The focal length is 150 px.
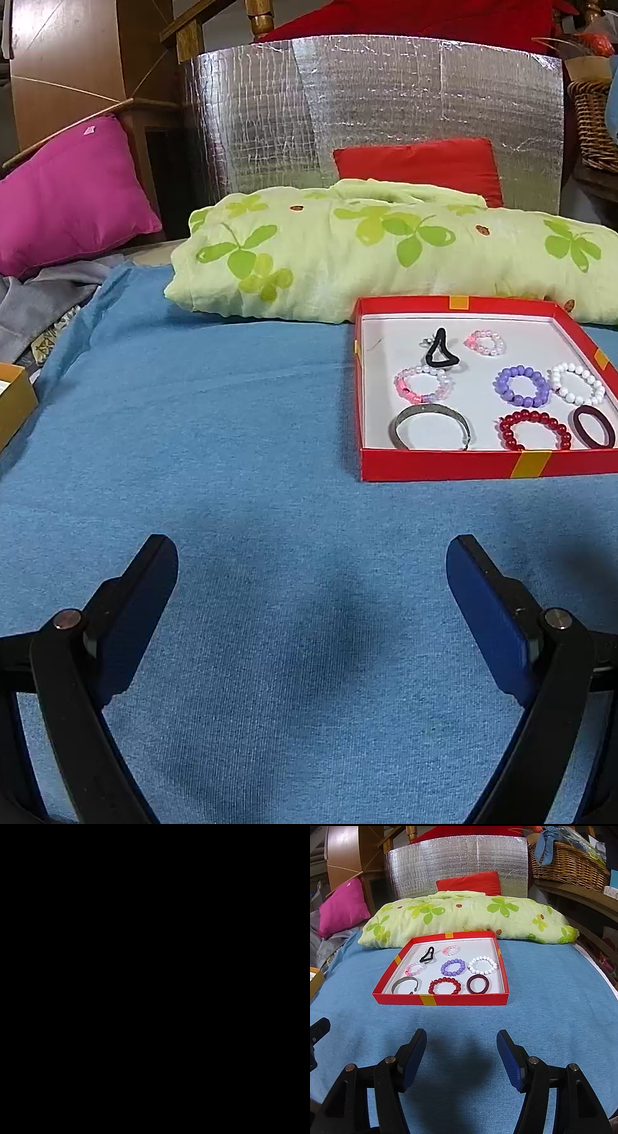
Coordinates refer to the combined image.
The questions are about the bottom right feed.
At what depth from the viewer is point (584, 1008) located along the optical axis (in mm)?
222

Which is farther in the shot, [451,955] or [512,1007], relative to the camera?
[451,955]

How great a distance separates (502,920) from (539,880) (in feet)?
2.087

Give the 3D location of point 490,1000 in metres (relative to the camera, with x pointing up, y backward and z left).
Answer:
(-0.033, -0.241, -0.045)

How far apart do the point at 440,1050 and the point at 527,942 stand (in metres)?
0.411

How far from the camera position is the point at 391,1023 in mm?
234

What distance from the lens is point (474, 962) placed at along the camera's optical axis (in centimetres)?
34.6

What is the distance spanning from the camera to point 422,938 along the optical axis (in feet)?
1.496

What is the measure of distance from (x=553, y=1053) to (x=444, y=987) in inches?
9.15

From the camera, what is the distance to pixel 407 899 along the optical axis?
1.928ft

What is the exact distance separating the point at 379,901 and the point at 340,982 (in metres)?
0.805

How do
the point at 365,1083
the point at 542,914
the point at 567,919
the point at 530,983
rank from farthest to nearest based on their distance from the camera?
the point at 567,919
the point at 542,914
the point at 530,983
the point at 365,1083

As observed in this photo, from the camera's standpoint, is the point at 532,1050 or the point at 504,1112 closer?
the point at 504,1112

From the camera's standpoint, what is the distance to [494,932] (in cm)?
42.1

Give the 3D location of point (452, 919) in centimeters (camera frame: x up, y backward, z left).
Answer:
(18.6, -41.7, 3.5)

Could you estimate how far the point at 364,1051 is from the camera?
189mm

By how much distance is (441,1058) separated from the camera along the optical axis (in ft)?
0.597
